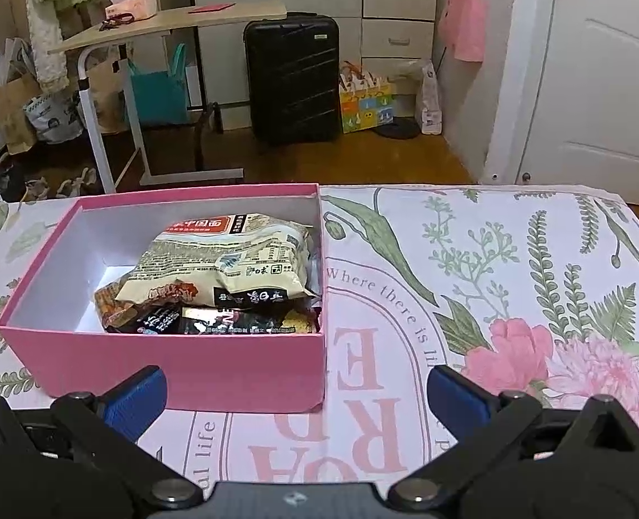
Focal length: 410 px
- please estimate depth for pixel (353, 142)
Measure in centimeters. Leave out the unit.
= 174.8
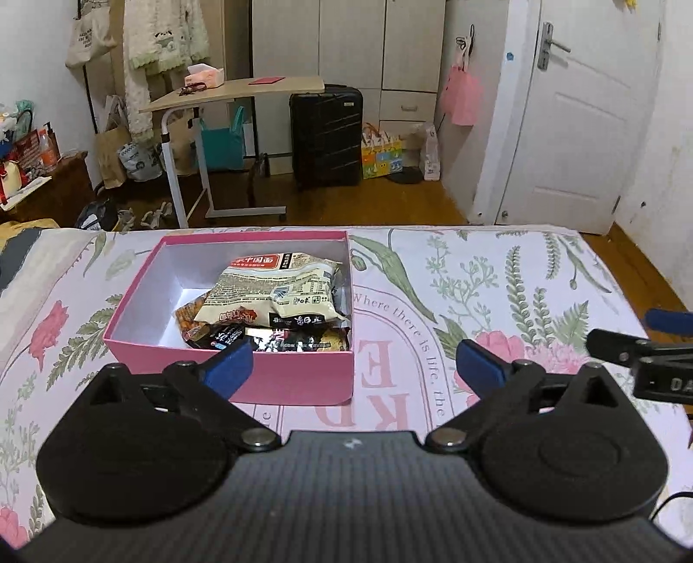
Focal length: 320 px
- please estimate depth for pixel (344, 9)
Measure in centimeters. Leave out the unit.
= 129.4
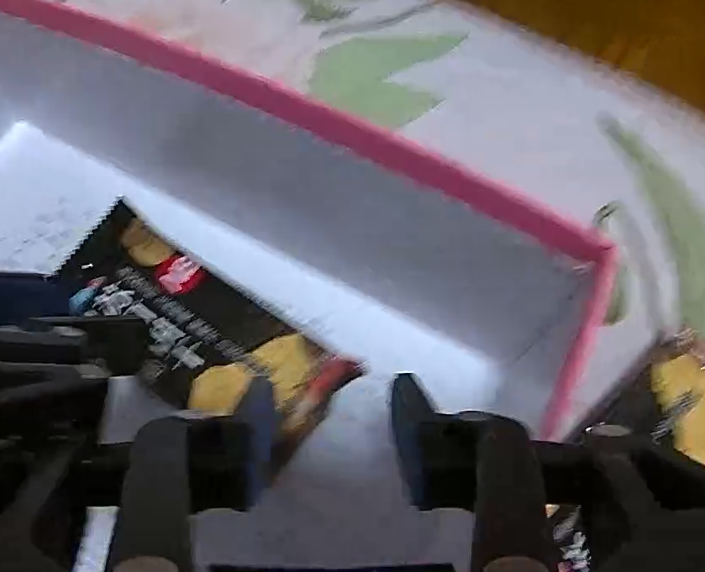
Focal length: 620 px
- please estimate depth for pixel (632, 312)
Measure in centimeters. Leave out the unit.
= 26.0
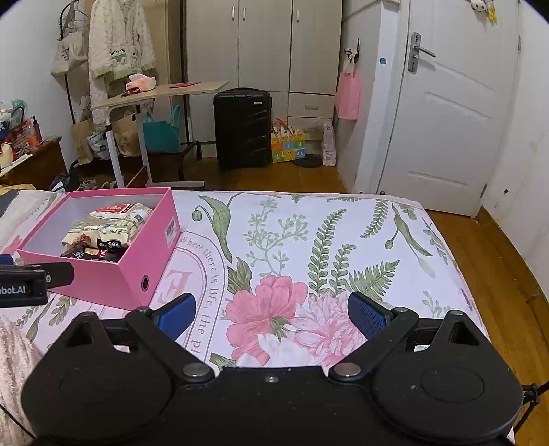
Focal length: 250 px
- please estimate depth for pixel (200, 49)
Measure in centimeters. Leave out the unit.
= 132.7
